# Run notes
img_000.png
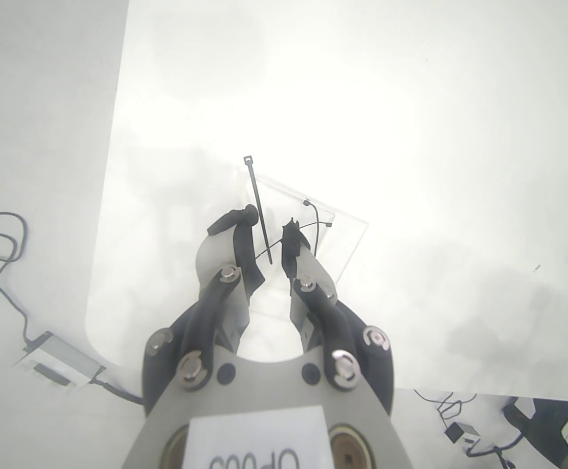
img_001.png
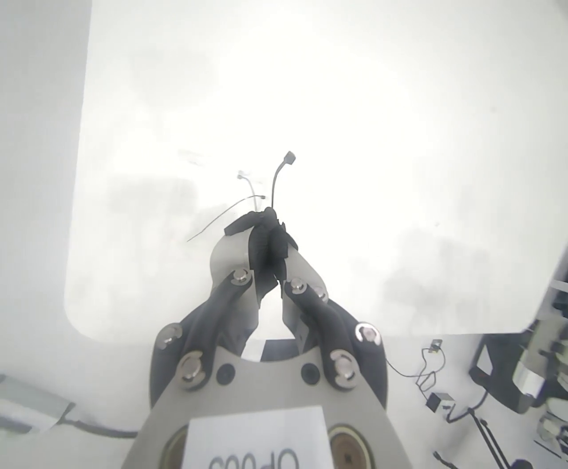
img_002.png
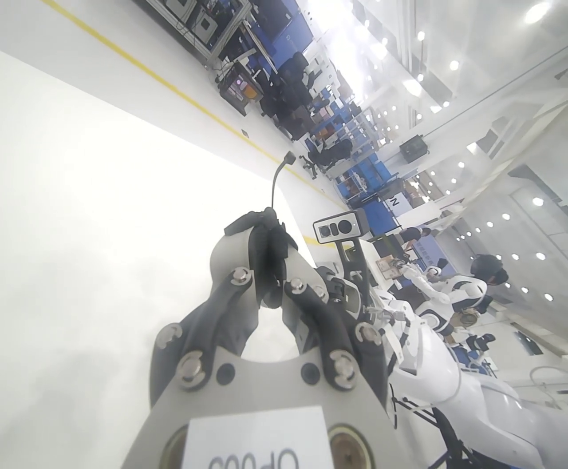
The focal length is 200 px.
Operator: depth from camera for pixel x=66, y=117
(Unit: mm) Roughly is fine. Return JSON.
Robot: {"result_mm": 331}
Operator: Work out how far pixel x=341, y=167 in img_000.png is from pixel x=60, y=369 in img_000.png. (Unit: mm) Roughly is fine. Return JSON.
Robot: {"result_mm": 1288}
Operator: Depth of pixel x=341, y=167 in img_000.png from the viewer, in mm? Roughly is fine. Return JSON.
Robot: {"result_mm": 171}
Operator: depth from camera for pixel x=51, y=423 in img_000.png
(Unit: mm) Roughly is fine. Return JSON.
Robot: {"result_mm": 937}
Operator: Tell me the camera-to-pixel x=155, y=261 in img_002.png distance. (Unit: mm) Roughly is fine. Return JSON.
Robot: {"result_mm": 329}
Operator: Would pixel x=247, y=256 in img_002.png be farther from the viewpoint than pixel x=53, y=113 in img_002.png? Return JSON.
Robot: {"result": false}
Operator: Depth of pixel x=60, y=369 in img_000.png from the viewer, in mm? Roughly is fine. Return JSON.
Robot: {"result_mm": 810}
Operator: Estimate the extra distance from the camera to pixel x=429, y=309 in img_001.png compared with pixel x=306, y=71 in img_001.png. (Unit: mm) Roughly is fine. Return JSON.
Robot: {"result_mm": 162}
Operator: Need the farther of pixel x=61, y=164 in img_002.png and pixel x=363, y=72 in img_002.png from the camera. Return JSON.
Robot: {"result": "pixel x=363, y=72 in img_002.png"}
